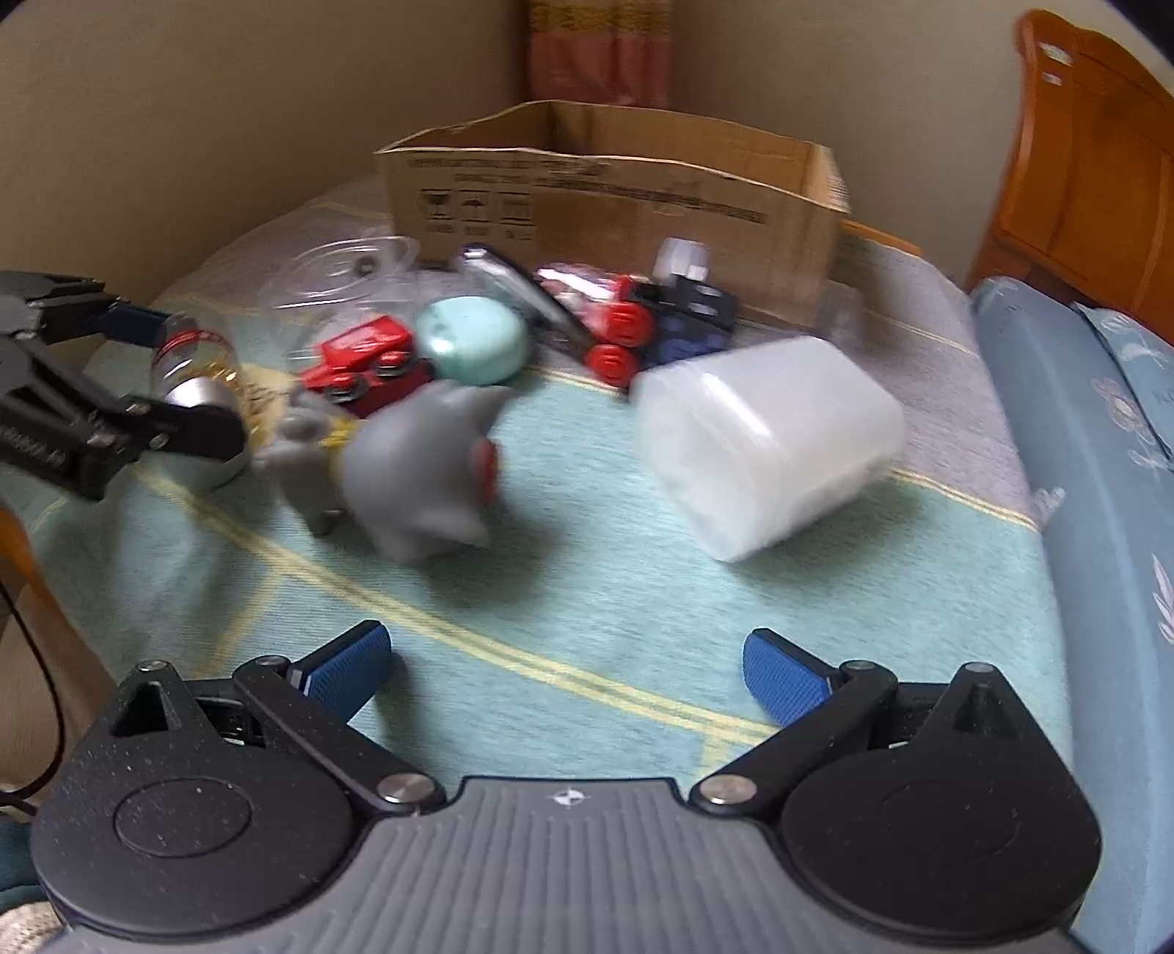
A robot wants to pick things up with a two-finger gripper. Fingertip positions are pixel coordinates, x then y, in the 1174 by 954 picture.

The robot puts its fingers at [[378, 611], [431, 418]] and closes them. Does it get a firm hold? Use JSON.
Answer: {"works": true}

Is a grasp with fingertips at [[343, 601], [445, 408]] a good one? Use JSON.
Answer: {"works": true}

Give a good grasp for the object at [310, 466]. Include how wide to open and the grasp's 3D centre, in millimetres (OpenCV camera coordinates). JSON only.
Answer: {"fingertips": [[273, 503], [523, 512]], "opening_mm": 88, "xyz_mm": [-58, 1, 170]}

